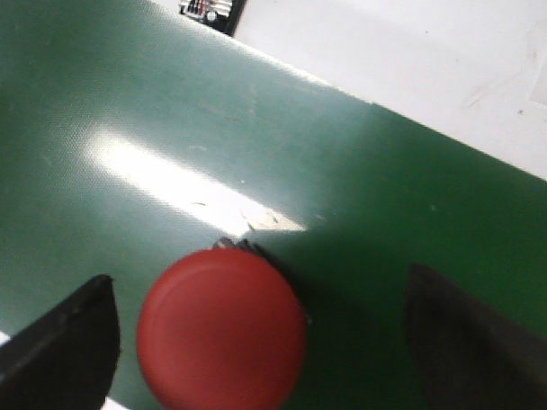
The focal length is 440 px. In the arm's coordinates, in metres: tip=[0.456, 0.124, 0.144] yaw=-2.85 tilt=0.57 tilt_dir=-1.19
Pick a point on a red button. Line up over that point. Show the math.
Red button: at (221, 330)
Where the gripper would land: (267, 305)
Gap right in the picture ≈ -0.010 m
Gap up in the picture ≈ -0.004 m
Picture right, in the arm's axes = (cos(yaw), sin(yaw)) = (cos(-2.85), sin(-2.85)) = (-0.958, -0.287)
Picture up, in the arm's axes = (-sin(yaw), cos(yaw)) = (0.287, -0.958)
Move = gap right × picture right + gap up × picture up = -0.010 × (-0.958, -0.287) + (-0.004) × (0.287, -0.958) = (0.008, 0.007) m
Goal = tip + move = (0.456, 0.124) + (0.008, 0.007) = (0.464, 0.131) m
Distance to move = √(0.008² + 0.007²) = 0.011 m
Already lined up (within 0.02 m)? 0.011 < 0.02, so yes
